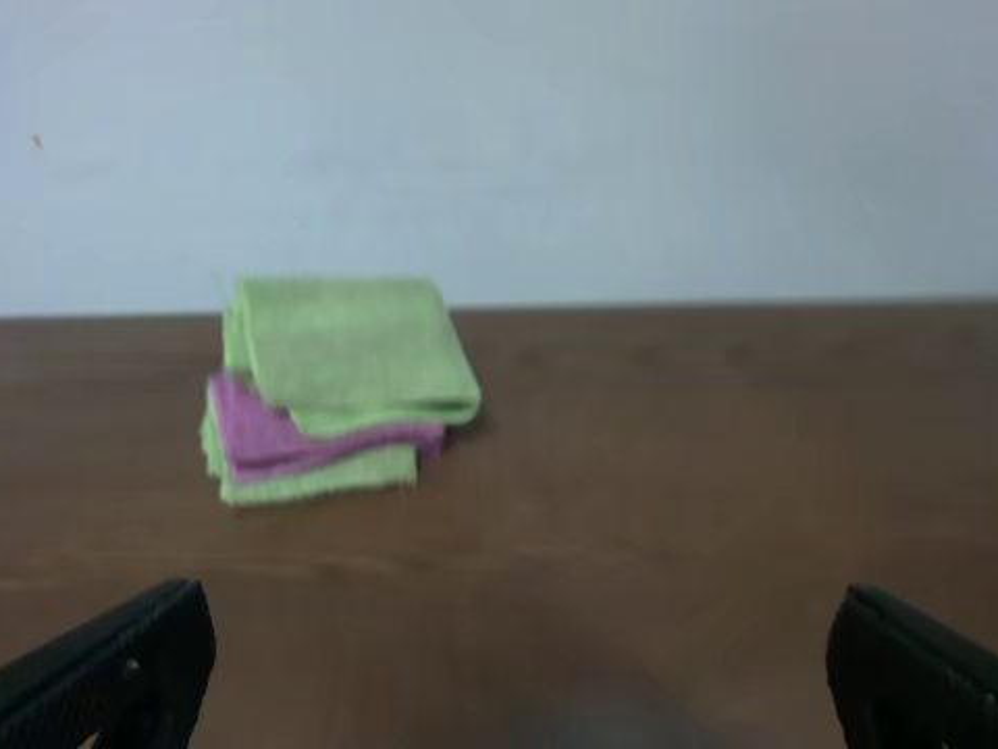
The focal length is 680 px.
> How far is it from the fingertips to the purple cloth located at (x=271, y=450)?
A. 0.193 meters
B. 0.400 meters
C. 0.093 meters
B
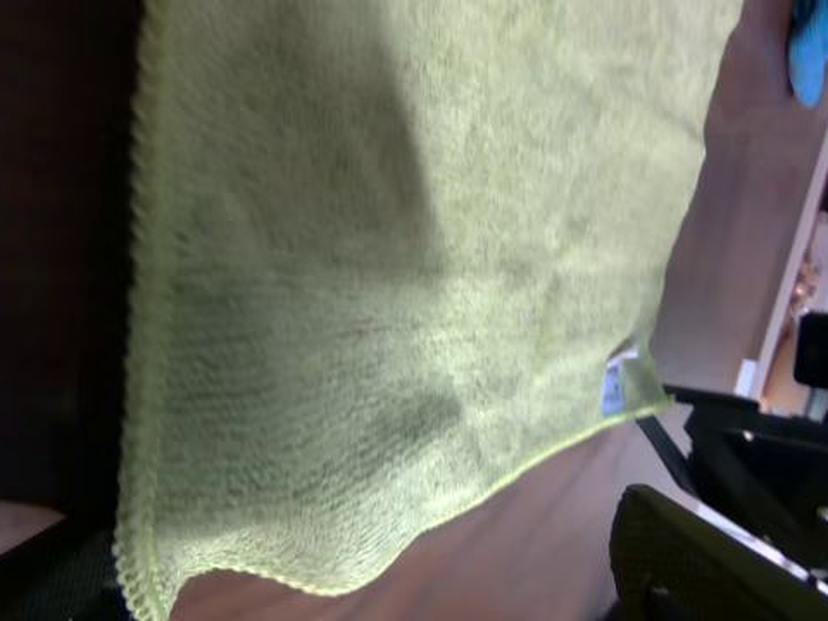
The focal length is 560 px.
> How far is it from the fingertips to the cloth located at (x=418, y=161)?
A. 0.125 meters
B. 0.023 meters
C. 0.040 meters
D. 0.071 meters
D
